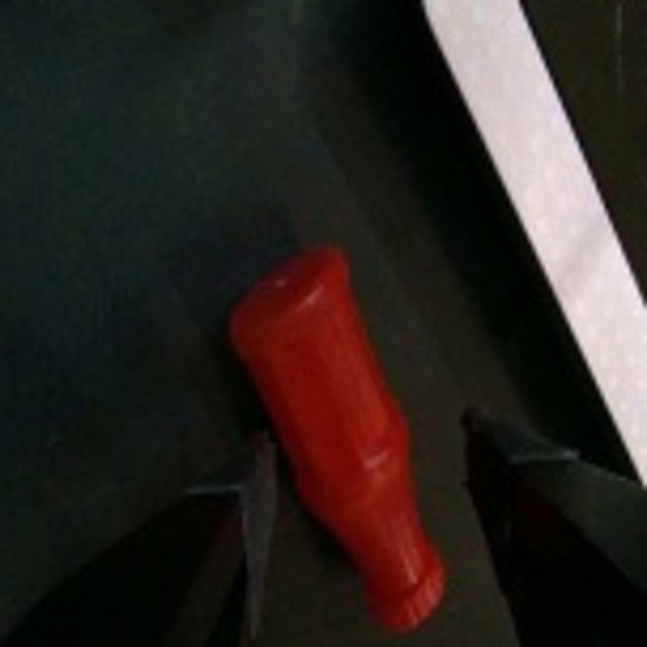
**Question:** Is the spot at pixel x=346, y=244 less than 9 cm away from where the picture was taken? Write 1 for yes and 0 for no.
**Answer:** 0

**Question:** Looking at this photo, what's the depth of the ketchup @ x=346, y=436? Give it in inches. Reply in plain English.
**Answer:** Along the camera's viewing axis, the ketchup @ x=346, y=436 is 5.6 in out.

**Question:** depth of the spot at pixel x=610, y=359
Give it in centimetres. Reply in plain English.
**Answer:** From the lens, the spot at pixel x=610, y=359 is about 15.4 cm away.

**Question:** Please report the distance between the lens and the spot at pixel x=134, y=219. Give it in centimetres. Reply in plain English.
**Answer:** The z-distance from the camera to the spot at pixel x=134, y=219 is 14.3 cm.

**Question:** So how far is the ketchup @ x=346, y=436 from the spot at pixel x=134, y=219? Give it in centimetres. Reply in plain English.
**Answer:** Going straight from the ketchup @ x=346, y=436 to the spot at pixel x=134, y=219 covers 5.6 cm.

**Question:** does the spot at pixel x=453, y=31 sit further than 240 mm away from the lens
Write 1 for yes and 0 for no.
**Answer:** 0

